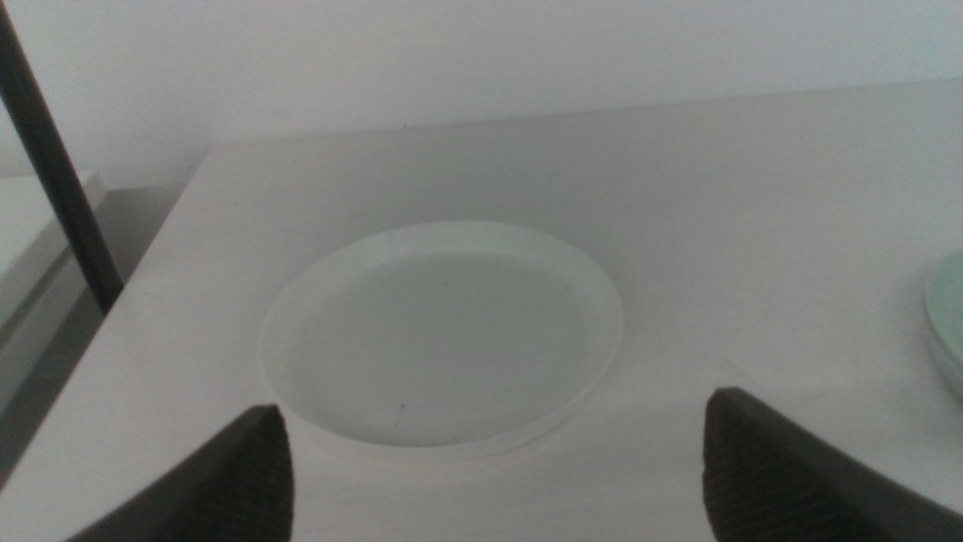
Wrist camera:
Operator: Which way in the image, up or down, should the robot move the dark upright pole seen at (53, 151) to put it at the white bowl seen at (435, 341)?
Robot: down
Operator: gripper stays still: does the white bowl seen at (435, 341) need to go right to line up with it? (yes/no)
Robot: yes
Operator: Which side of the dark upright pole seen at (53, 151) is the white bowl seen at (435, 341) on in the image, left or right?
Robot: right
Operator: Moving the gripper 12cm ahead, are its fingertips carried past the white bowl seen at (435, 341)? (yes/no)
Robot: no
